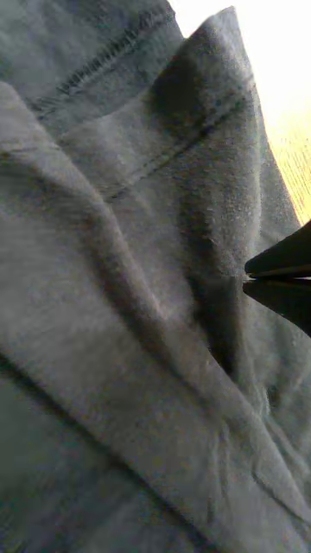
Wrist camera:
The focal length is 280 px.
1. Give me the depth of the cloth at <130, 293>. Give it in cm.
10.2
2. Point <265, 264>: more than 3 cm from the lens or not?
Yep
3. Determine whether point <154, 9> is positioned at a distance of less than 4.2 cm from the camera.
Nope
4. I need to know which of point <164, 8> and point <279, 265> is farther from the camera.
point <164, 8>
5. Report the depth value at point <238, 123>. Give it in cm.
9.7
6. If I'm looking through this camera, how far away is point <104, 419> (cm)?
10.4
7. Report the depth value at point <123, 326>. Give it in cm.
10.4
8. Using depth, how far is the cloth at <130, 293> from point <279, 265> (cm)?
5.3
